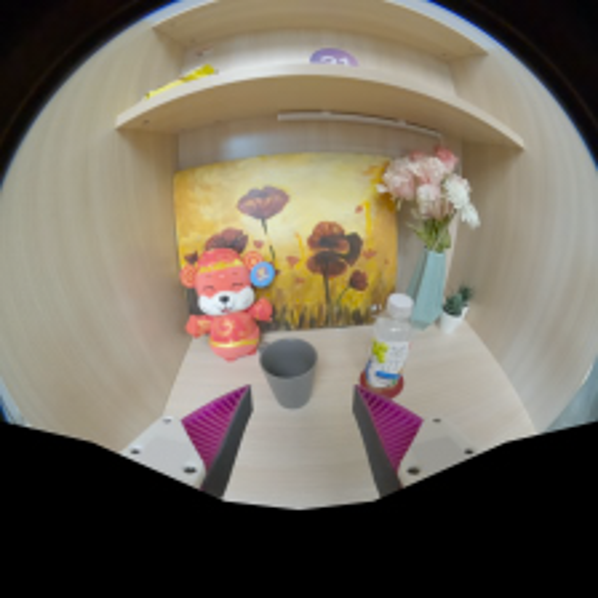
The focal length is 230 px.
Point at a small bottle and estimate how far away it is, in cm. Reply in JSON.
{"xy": [383, 375], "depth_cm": 36.1}
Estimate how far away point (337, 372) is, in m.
0.446
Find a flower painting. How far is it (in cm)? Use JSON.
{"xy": [321, 220], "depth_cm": 47.2}
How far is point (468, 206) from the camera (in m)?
0.316
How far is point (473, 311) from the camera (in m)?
0.508
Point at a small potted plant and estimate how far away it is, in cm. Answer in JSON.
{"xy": [452, 316], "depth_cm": 49.2}
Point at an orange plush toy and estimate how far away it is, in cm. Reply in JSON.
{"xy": [220, 278], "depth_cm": 41.0}
